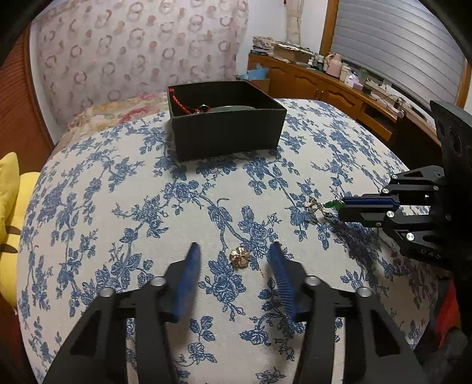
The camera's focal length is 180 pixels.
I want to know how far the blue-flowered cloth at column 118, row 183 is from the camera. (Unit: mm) 168
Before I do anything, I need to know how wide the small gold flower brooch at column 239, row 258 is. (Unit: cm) 1.6
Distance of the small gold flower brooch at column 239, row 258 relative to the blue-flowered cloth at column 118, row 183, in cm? 15.0
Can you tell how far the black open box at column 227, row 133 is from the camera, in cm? 18.4
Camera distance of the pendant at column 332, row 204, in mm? 150
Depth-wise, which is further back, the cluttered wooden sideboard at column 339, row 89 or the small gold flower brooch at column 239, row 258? cluttered wooden sideboard
